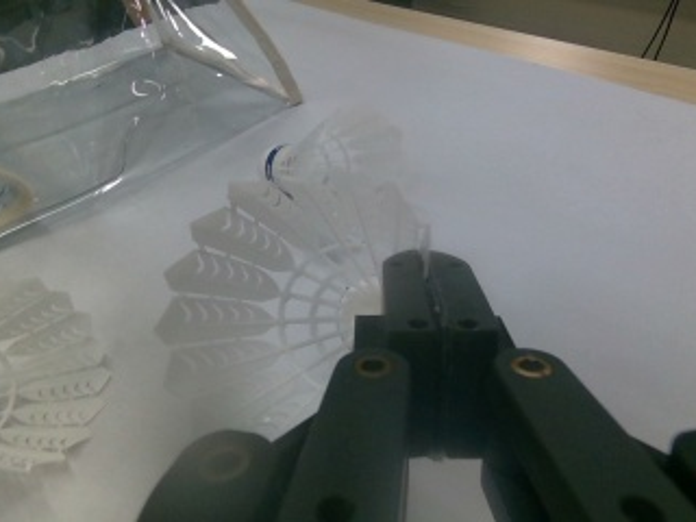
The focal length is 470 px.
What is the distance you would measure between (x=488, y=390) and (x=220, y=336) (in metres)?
0.118

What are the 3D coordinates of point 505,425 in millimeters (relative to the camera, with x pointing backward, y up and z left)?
(-64, -23, -22)

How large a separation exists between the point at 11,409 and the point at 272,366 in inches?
4.09

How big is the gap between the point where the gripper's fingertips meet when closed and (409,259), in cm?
0.7

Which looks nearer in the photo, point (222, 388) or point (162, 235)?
point (222, 388)

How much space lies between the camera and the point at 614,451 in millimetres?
51

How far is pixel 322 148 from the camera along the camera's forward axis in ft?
0.755

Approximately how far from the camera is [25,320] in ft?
0.597

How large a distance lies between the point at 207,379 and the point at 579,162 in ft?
0.728

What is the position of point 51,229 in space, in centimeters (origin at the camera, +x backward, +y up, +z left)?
(-27.0, 1.7, 16.3)

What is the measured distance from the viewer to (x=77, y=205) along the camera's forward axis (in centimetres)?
28.4

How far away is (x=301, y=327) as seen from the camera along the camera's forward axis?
6.55 inches

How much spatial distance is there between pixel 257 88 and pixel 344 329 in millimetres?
264

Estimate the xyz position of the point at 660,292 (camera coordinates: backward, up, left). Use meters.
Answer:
(-0.187, -0.013, -0.130)

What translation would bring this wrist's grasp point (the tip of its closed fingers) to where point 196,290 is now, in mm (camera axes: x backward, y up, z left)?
(-56, -4, 68)

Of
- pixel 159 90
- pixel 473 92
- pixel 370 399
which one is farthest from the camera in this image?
pixel 159 90

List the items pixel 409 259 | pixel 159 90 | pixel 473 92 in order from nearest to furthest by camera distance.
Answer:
pixel 409 259 → pixel 473 92 → pixel 159 90

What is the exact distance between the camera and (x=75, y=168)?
1.021ft

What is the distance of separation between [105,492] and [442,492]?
110mm

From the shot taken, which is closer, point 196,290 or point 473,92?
point 196,290

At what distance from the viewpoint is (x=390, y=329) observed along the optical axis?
7.8 centimetres

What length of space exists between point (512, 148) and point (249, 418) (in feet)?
0.684

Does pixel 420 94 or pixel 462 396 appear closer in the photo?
pixel 462 396

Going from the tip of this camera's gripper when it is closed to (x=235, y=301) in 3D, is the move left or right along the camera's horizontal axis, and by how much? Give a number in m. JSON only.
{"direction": "left", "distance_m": 0.055}

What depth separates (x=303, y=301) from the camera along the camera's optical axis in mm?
167

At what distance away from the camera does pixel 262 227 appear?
0.167 metres

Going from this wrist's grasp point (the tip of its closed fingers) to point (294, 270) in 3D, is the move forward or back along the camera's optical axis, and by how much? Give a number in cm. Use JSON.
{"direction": "forward", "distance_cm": 5.5}
